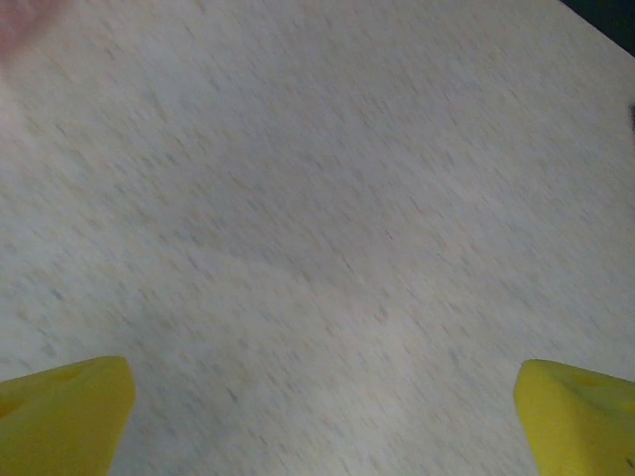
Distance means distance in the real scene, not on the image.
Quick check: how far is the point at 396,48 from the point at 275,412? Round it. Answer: 29 cm
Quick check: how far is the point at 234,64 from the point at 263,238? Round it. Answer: 12 cm
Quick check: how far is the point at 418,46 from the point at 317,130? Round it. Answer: 14 cm
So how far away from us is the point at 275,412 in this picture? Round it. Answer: 21 cm
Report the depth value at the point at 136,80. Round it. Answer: 22 cm
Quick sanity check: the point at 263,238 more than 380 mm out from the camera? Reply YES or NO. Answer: NO
